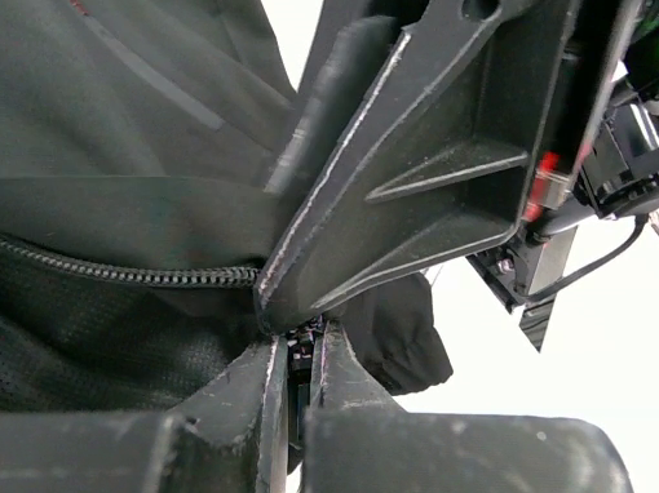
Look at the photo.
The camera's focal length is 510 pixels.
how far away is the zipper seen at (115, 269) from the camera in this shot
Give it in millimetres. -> 123 millimetres
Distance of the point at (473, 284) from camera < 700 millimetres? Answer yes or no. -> yes
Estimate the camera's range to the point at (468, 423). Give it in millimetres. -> 34 millimetres
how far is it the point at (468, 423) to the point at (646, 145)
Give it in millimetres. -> 389 millimetres
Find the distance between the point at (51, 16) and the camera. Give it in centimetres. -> 17.4 centimetres
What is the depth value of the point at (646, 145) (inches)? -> 13.9 inches
